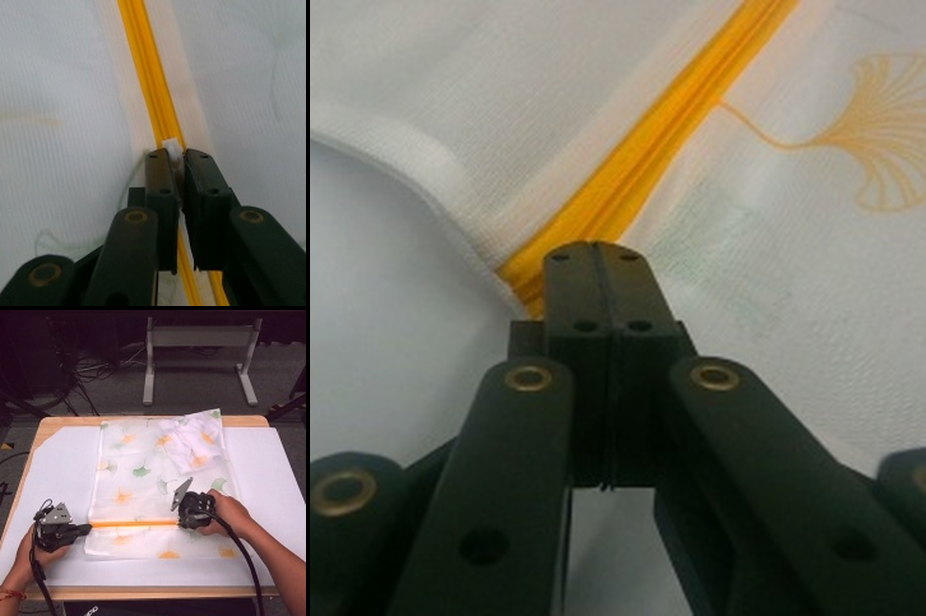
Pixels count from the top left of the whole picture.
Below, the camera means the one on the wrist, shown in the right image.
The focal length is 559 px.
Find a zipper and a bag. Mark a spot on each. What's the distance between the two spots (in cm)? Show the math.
Zipper: at (653, 154), depth ≈ 12.9 cm
Bag: at (843, 257), depth ≈ 12.5 cm
Gap across the image ≈ 4.9 cm
Depth gap = 12.9 - 12.5 = 0.4 cm
Total distance = √(gap across the image² + depth gap²) = √(4.9² + 0.4²) = 4.9 cm
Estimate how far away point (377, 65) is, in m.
0.132
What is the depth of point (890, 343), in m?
0.117
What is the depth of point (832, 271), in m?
0.124
